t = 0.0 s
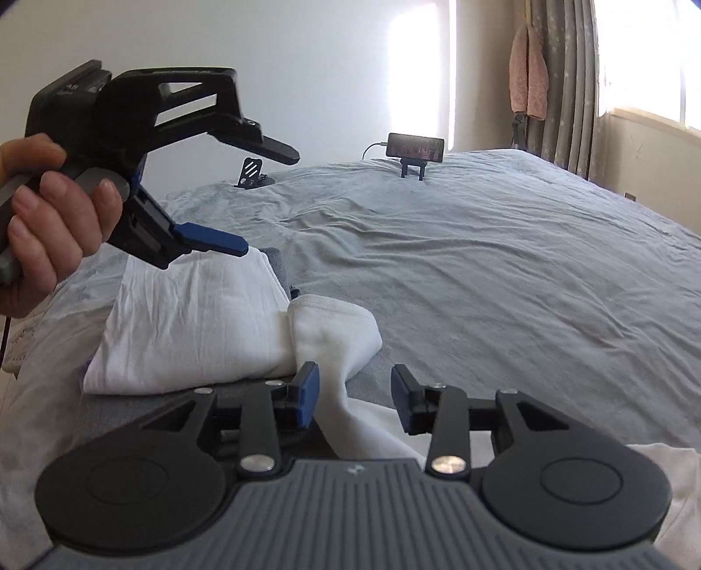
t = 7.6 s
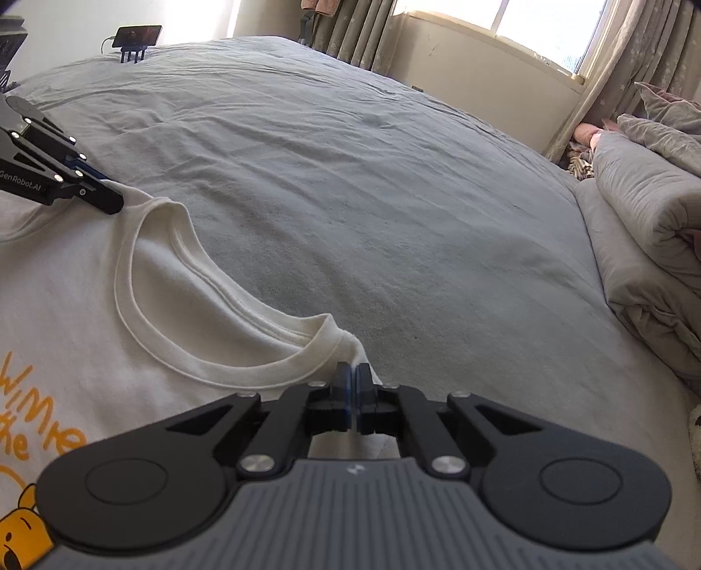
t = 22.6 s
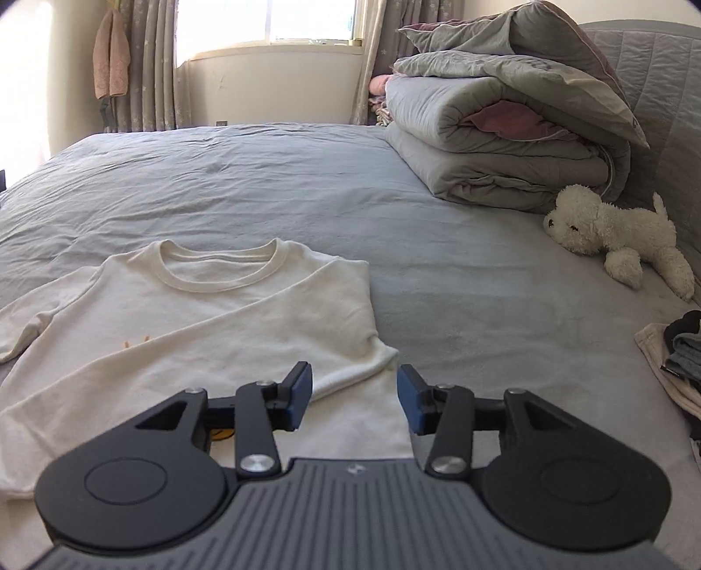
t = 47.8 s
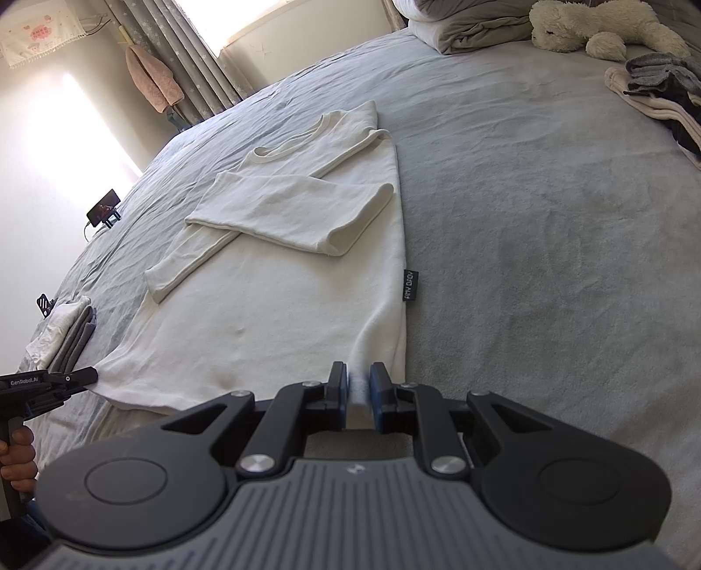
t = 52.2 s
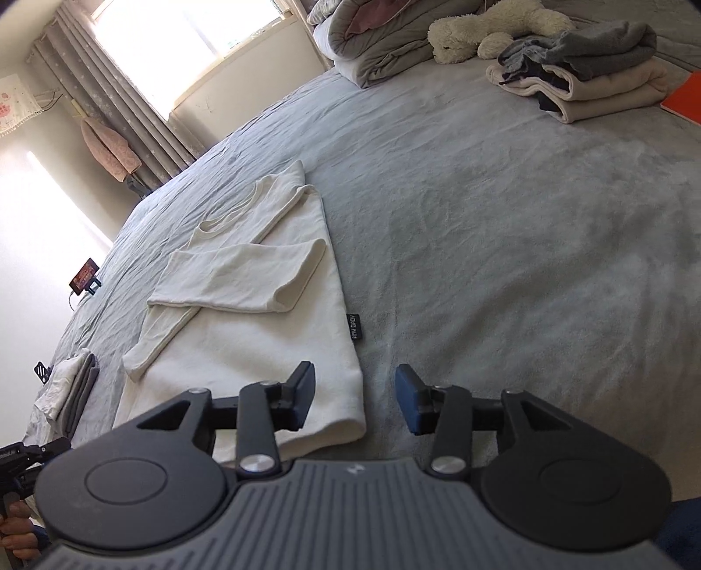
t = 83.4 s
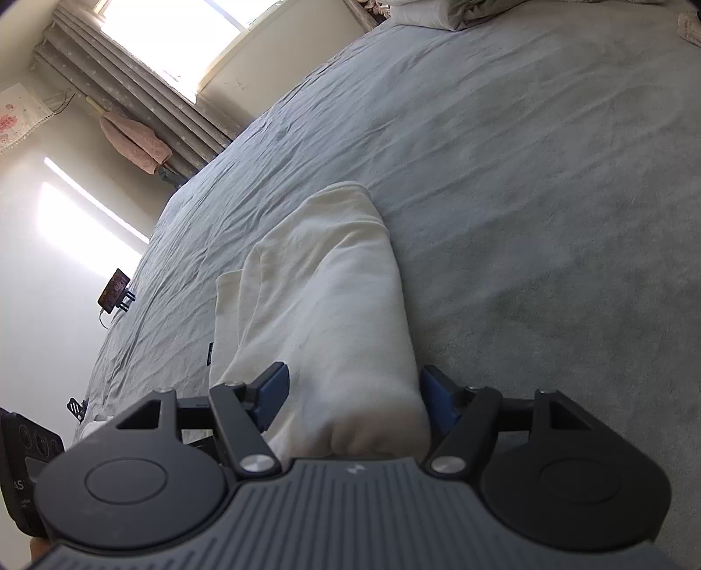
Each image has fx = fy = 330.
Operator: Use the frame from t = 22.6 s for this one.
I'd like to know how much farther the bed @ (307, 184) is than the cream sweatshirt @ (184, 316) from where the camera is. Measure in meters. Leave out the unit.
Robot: 0.316
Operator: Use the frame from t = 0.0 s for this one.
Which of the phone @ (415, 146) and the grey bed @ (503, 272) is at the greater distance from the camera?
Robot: phone
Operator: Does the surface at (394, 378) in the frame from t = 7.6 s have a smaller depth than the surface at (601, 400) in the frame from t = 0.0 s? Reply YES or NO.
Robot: YES
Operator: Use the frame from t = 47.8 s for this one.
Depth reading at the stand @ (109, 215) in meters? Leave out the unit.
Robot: 0.989
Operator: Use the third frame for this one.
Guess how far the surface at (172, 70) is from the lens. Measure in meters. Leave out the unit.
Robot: 1.616
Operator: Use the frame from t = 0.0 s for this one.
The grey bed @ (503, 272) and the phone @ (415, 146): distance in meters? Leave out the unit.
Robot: 0.590
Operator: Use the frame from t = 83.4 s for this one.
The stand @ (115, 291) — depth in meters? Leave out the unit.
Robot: 0.951
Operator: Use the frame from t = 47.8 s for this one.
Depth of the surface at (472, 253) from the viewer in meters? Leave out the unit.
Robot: 0.199
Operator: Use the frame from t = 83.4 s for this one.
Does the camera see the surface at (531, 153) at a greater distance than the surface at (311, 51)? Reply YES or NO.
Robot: NO
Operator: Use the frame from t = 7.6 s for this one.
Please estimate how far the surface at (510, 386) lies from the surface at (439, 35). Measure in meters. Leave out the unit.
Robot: 2.321
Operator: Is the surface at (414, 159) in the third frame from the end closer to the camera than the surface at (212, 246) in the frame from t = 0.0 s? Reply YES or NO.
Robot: NO
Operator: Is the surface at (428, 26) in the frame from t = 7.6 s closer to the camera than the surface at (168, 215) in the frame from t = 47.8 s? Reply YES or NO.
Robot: NO
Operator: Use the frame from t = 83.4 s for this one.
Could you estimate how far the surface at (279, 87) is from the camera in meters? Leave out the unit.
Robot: 2.034
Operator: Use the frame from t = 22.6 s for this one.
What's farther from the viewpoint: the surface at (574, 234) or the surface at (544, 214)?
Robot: surface at (544, 214)
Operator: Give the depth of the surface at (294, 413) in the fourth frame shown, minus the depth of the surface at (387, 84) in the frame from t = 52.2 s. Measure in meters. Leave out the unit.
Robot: -0.549
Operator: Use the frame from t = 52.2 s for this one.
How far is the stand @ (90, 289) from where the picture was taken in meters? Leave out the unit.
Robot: 1.054
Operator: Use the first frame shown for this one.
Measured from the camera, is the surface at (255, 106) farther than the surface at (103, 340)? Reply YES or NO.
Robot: YES
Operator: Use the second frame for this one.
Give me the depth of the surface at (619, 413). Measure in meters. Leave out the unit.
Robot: 0.198
